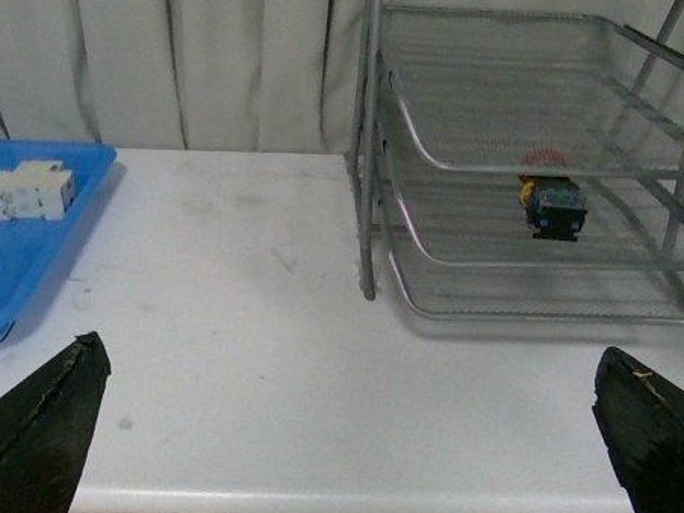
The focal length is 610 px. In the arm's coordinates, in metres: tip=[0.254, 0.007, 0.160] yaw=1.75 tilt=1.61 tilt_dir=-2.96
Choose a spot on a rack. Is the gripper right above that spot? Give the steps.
Rack: at (376, 115)
Going straight down, the gripper lands: below the picture
Offset right in the picture ~ 0.066 m
Offset up in the picture ~ 0.401 m
Picture right, in the arm's axes = (cos(yaw), sin(yaw)) = (cos(1.75), sin(1.75)) = (-0.178, 0.984)
Picture up, in the arm's axes = (-sin(yaw), cos(yaw)) = (-0.984, -0.178)
Move = offset right * picture right + offset up * picture up = 0.066 * (-0.178, 0.984) + 0.401 * (-0.984, -0.178) = (-0.406, -0.006) m
Goal = tip + move = (0.254, 0.007) + (-0.406, -0.006) = (-0.152, 0.001) m
Distance to move = sqrt((-0.406)**2 + (-0.006)**2) = 0.406 m
Lined up (within 0.02 m)? 0.406 >= 0.02, so no
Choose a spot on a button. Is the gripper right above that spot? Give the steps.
Button: at (553, 200)
Going straight down, the gripper lands: below the picture
Offset right in the picture ~ 0.210 m
Offset up in the picture ~ 0.356 m
Picture right, in the arm's axes = (cos(yaw), sin(yaw)) = (cos(1.75), sin(1.75)) = (-0.178, 0.984)
Picture up, in the arm's axes = (-sin(yaw), cos(yaw)) = (-0.984, -0.178)
Move = offset right * picture right + offset up * picture up = 0.210 * (-0.178, 0.984) + 0.356 * (-0.984, -0.178) = (-0.388, 0.143) m
Goal = tip + move = (0.254, 0.007) + (-0.388, 0.143) = (-0.134, 0.150) m
Distance to move = sqrt((-0.388)**2 + 0.143**2) = 0.414 m
Lined up (within 0.02 m)? 0.414 >= 0.02, so no
